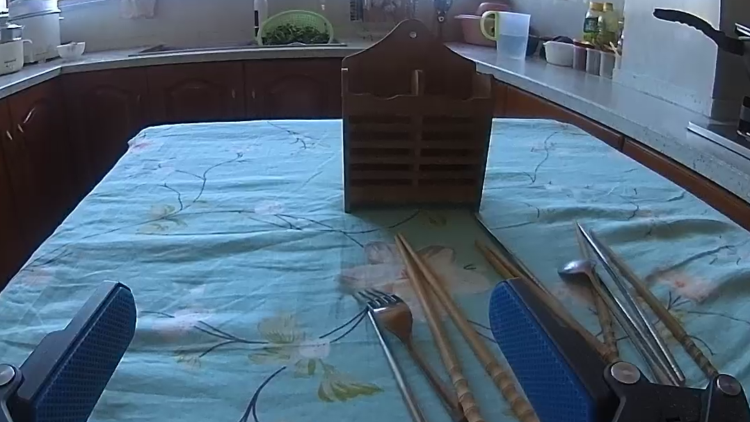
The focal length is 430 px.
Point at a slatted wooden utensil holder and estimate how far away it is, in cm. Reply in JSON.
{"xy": [412, 132], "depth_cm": 39.6}
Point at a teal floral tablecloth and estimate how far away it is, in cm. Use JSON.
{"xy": [237, 240], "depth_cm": 36.5}
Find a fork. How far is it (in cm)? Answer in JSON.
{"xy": [394, 321], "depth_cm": 25.2}
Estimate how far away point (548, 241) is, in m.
0.352
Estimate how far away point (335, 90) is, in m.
1.497
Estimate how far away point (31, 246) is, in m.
1.161
